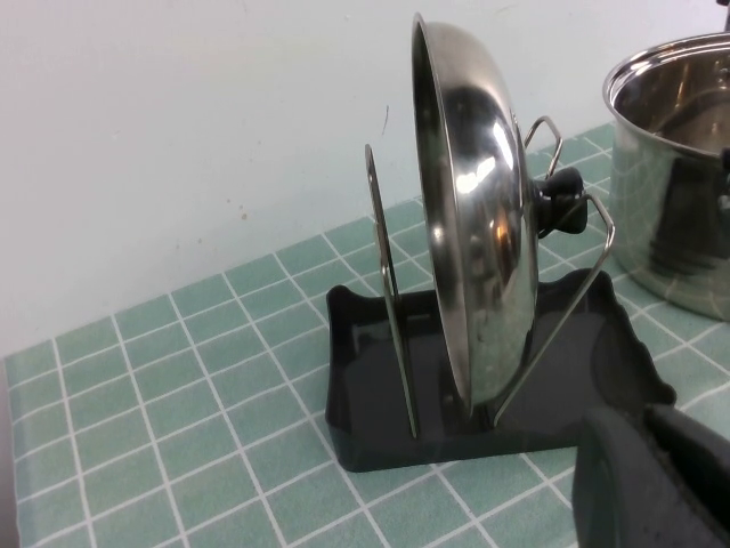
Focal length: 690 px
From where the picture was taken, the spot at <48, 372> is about 20.1 inches away.
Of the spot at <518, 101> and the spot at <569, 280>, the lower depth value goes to the spot at <569, 280>.
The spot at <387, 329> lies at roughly 20.0 inches from the camera.
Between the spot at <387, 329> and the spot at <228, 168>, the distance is 7.0 inches.
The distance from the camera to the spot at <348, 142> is 22.8 inches.
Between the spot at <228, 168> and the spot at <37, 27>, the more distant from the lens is the spot at <228, 168>.
